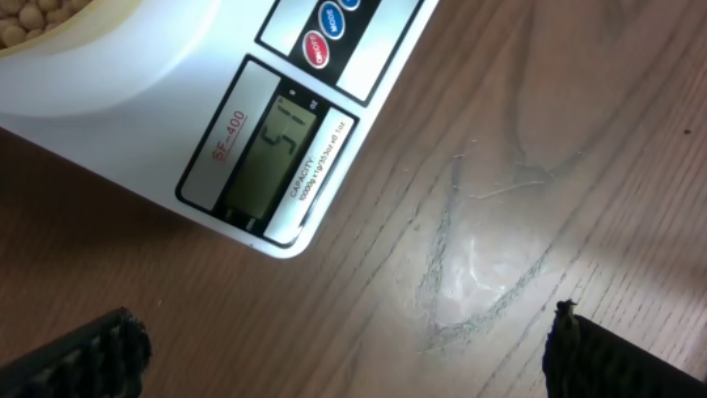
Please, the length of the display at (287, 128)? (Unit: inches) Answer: 2.0 inches.
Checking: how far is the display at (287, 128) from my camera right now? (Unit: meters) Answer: 0.185 meters.
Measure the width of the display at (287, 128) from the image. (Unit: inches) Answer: 0.8 inches.
